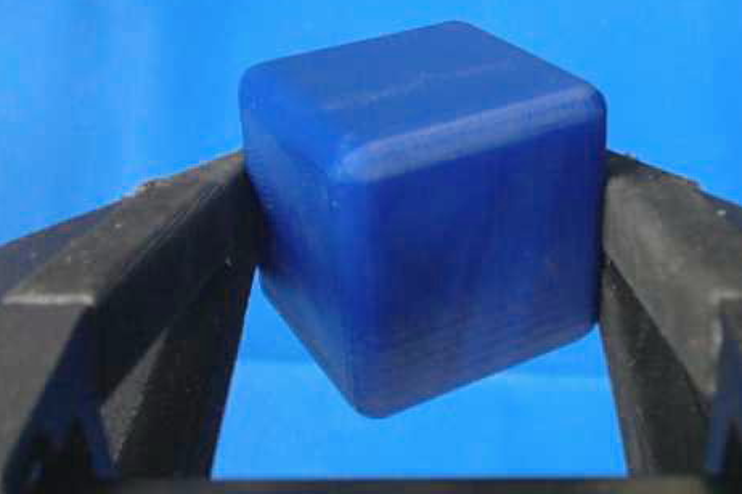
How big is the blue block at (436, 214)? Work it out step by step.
Physical size ≈ 5.2 cm
Endpoints: (401, 34), (470, 381)
Apparent size = sqrt((470 - 401)^2 + (381 - 34)^2) = 354 px
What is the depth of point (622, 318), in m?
0.13
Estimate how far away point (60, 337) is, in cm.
8.5
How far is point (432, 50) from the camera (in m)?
0.15
